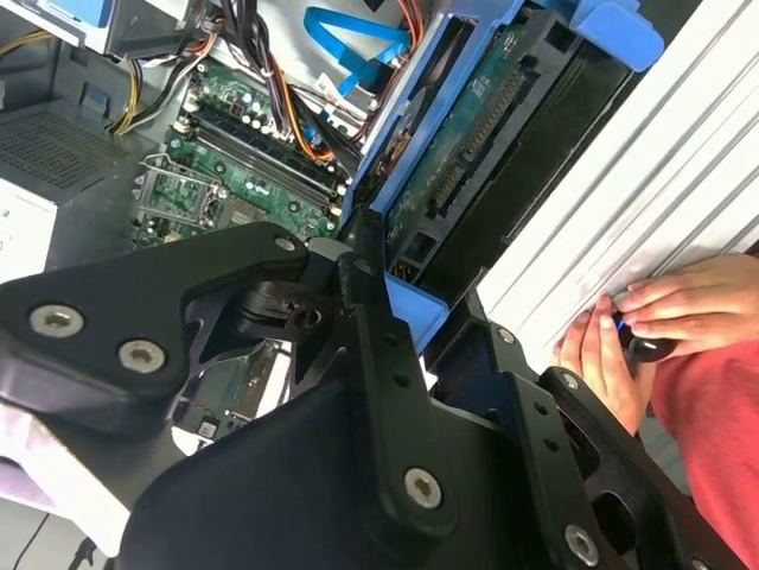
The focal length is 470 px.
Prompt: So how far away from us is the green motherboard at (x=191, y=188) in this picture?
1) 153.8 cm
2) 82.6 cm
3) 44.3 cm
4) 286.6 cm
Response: 3

